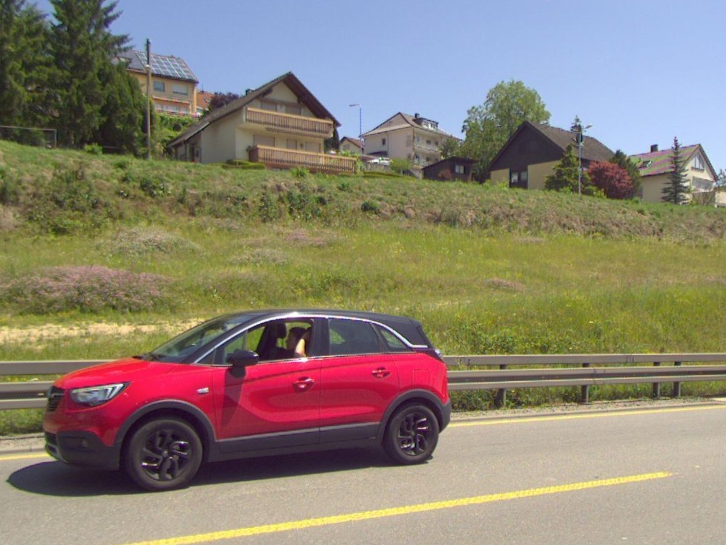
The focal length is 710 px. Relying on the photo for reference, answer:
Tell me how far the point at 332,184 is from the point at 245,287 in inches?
825

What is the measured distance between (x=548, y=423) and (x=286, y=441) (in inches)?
184

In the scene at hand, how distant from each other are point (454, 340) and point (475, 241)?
2883 centimetres

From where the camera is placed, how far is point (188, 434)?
20.5 feet

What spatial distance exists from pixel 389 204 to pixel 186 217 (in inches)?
509

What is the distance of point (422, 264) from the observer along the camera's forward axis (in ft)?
98.2

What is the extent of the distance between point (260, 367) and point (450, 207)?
37821 mm

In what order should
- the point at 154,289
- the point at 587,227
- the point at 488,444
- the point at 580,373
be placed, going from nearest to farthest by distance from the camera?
the point at 488,444 → the point at 580,373 → the point at 154,289 → the point at 587,227

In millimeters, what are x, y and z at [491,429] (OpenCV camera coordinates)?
(1715, 2022, 9285)

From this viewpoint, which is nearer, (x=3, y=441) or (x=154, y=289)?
(x=3, y=441)

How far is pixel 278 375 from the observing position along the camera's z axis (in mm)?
6645

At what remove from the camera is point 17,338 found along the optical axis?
13.5m

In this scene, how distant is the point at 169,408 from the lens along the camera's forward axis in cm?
630

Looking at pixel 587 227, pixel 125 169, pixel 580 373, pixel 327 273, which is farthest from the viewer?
pixel 587 227

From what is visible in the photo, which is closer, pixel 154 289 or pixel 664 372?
pixel 664 372

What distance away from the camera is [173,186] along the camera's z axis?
37.4 meters

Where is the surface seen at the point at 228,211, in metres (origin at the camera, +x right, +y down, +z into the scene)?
(-6.57, -2.85, 35.10)

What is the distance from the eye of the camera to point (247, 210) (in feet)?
118

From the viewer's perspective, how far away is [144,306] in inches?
764

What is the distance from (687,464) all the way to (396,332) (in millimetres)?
3688

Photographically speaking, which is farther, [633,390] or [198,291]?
[198,291]

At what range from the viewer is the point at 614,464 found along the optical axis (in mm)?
7199

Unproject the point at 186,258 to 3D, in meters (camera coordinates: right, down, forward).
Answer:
(-6.43, -0.49, 26.13)
